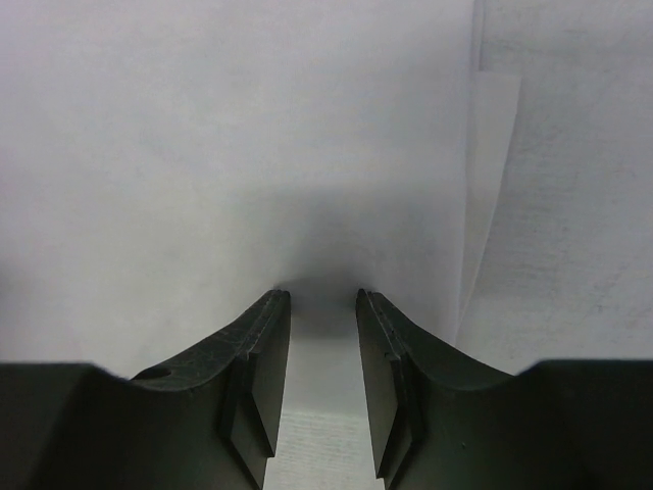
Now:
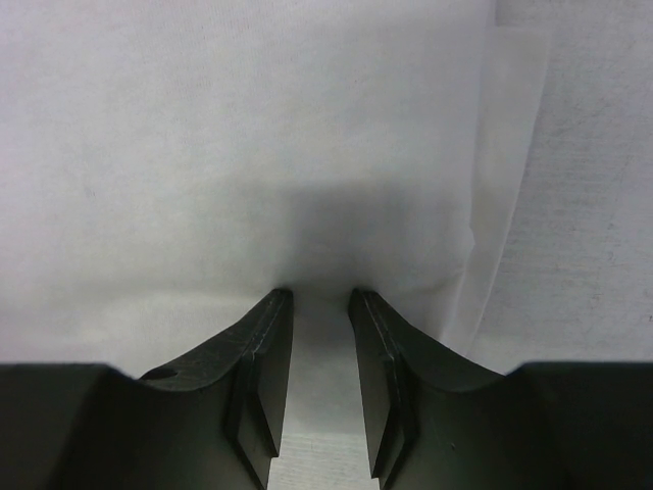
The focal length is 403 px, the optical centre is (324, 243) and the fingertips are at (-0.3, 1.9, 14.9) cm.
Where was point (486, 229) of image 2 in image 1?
[471, 231]
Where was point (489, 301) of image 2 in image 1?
[472, 293]
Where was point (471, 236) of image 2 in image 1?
[462, 238]
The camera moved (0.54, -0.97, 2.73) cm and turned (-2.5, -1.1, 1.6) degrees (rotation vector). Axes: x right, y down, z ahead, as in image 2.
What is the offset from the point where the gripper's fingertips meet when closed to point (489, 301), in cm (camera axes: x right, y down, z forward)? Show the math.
Match in image 1: (472, 293)
Lens distortion: small
Corrected for the turn = (472, 293) rotated by (2.5, 1.1, -1.6) degrees = (481, 271)
Shift in y = 271 - 301 = -30 px
Pixels from centre = 271 - 243 = 28 px
Depth = (focal length × move down - pixels from centre × move ahead) / shift = (403 × (-0.97) - 28 × 2.73) / (-30) = (-390.91 - 76.44) / (-30) = -467.35 / (-30) = 15.6 cm
Right of the camera = (x - centre x) × depth / focal length = (489 - 324) × 15.6 / 403 = 6.4 cm
Down from the camera = (y - centre y) × depth / focal length = (301 - 243) × 15.6 / 403 = 2.2 cm
Offset = (right, down, depth) - fingertips = (6.4, 2.2, 15.6) - (-0.3, 1.9, 14.9) = (6.7, 0.3, 0.7) cm
Is that point where the fingertips would close? no
